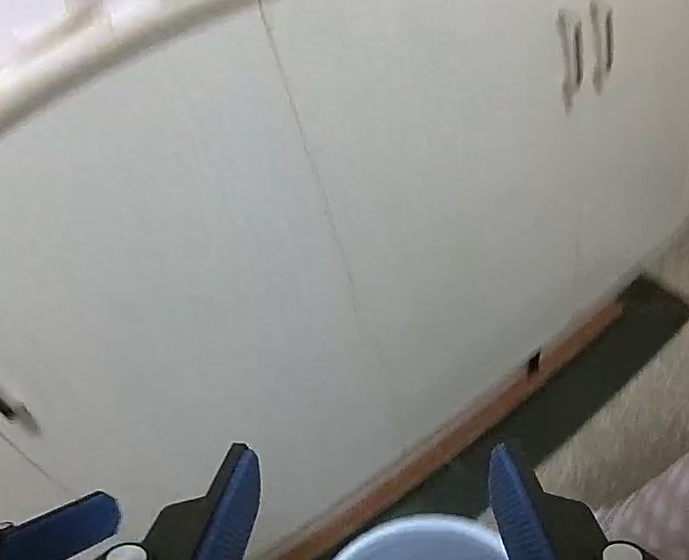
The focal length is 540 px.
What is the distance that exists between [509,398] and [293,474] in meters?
0.426

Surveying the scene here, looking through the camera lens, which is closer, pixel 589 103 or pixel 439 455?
pixel 589 103

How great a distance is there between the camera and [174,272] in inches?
18.19

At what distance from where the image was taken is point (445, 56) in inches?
19.83

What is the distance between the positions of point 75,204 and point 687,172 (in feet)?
3.476

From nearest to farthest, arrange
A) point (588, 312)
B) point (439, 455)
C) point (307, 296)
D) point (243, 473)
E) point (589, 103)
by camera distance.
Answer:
point (243, 473) → point (307, 296) → point (589, 103) → point (439, 455) → point (588, 312)

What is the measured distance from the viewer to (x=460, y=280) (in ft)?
2.259

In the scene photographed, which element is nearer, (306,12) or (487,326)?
(306,12)

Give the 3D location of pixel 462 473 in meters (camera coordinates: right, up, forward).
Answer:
(0.196, -0.321, 0.855)

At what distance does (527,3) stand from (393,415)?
56.8 cm

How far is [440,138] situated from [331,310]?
21.8 cm

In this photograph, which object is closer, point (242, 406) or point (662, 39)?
point (242, 406)

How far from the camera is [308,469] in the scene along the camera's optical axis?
71.3 centimetres

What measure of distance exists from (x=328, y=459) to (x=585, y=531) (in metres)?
0.677

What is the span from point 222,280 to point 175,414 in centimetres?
15.8

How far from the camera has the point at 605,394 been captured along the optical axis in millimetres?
880

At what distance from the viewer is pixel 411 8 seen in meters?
0.456

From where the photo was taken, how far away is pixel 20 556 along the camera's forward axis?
0.469 feet

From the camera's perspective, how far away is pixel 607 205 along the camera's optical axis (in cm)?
80.6

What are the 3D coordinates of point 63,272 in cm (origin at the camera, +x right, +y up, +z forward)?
(-22.8, 0.9, 40.2)

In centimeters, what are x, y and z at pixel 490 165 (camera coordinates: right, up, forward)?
(17.0, 13.6, 61.5)

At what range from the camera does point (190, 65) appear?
381 millimetres

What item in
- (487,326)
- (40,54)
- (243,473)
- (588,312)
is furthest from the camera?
(588,312)
